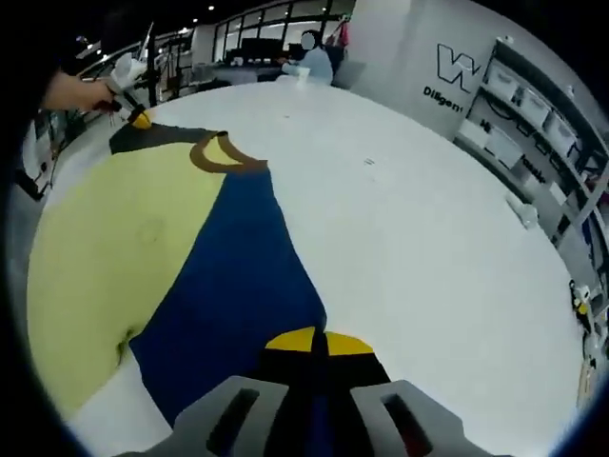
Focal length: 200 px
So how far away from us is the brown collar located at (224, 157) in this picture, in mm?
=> ~218 mm
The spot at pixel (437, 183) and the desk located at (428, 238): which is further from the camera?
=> The spot at pixel (437, 183)
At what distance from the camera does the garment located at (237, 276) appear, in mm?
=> ~128 mm
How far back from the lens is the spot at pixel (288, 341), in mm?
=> ~90 mm
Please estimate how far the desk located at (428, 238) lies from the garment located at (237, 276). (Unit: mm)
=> ~192 mm
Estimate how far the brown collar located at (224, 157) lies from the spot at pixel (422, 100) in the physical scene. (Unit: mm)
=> ~2443 mm
